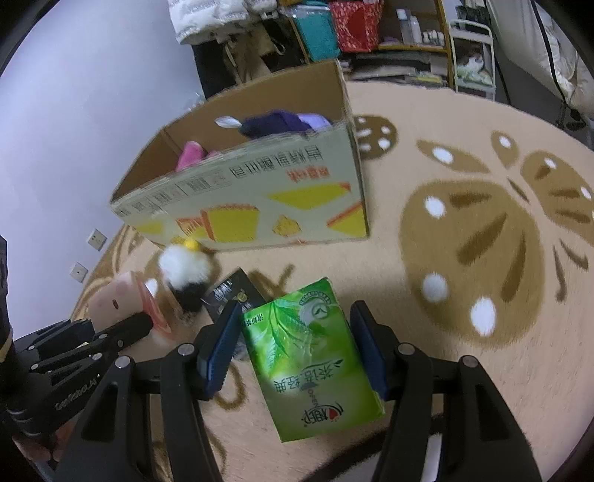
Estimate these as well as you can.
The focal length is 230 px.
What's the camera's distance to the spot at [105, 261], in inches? 14.1 in
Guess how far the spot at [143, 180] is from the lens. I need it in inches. 8.8 in
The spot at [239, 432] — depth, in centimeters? 12.8 cm
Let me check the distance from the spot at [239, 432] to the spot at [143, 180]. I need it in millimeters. 280 mm
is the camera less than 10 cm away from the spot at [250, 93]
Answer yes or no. No
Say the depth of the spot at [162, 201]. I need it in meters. 0.161 m
